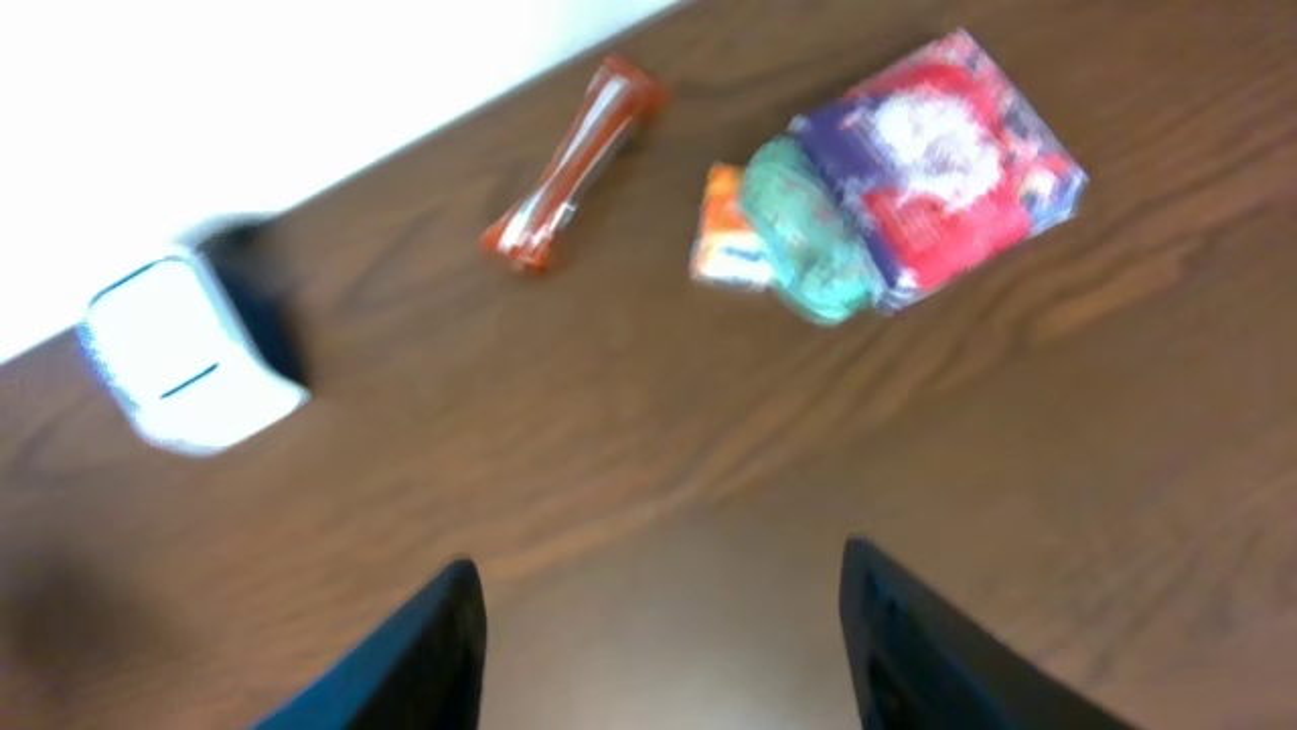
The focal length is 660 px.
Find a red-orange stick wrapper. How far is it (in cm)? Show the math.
Position in the image: (623, 94)
Endpoints: (509, 260), (639, 72)
Apparent size = √((639 - 509)² + (260 - 72)²) = 229 px
True size ≈ 16.8 cm
Depth = focal length · true size / apparent size = 660 · 16.8 / 229 = 48.4 cm
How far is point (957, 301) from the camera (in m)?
0.420
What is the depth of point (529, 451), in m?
0.455
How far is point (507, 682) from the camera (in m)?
0.423
